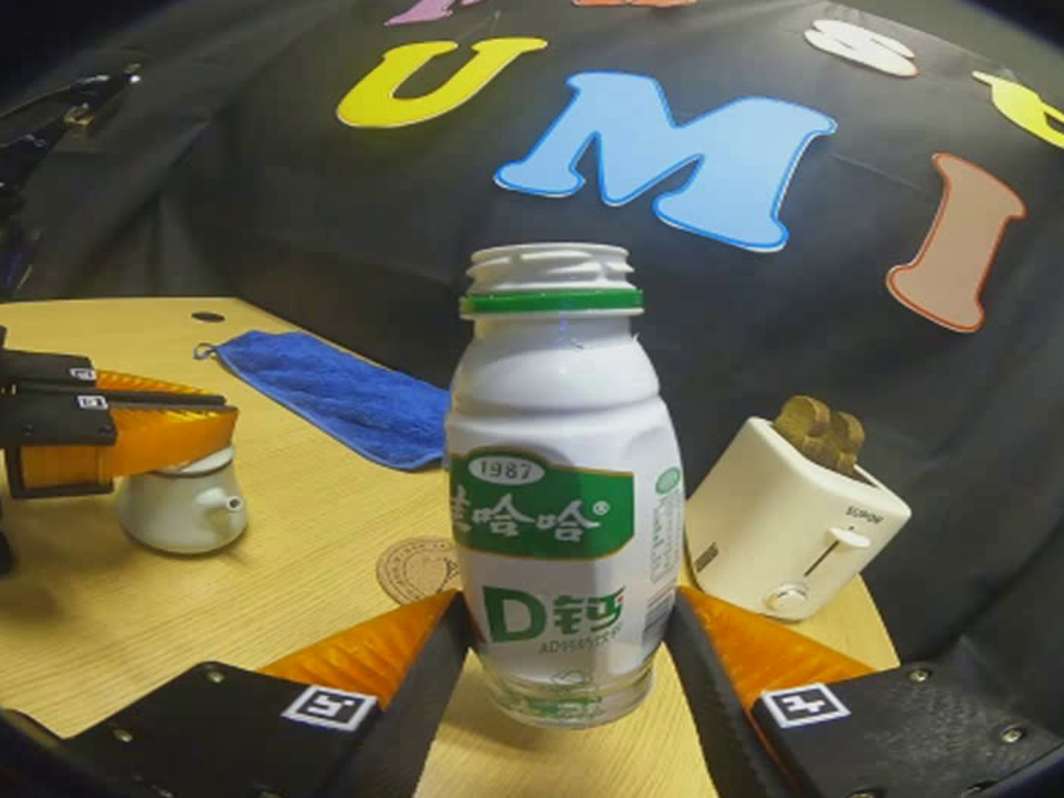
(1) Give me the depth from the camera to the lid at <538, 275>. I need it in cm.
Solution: 9.4 cm
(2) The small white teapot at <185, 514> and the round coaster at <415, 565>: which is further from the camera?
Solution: the round coaster
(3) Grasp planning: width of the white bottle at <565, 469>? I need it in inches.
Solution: 2.2 in
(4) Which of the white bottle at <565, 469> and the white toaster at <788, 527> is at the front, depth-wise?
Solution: the white bottle
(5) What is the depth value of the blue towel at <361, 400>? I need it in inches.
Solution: 17.5 in
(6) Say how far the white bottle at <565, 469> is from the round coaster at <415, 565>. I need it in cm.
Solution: 22.4 cm
